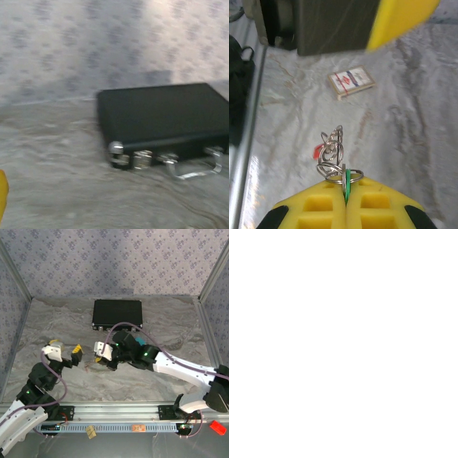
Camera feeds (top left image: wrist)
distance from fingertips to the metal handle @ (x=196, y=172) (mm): 394
